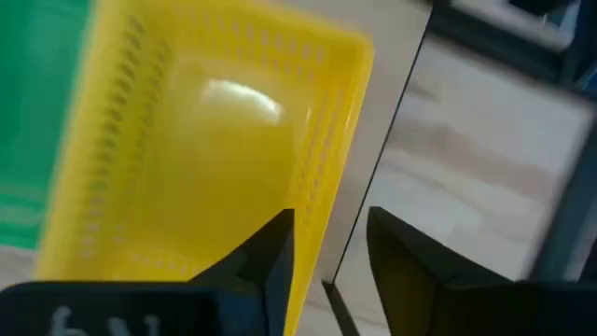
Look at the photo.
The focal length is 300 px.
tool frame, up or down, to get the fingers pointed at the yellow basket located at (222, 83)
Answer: up
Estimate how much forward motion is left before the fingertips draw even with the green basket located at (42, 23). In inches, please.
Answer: 5.1
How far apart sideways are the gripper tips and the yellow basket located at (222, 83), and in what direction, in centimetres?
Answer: left: 6.1
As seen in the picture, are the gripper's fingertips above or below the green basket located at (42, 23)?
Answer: below
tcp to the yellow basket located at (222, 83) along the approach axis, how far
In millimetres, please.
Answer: 102
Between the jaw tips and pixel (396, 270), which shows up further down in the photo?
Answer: pixel (396, 270)
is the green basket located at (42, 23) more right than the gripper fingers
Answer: no
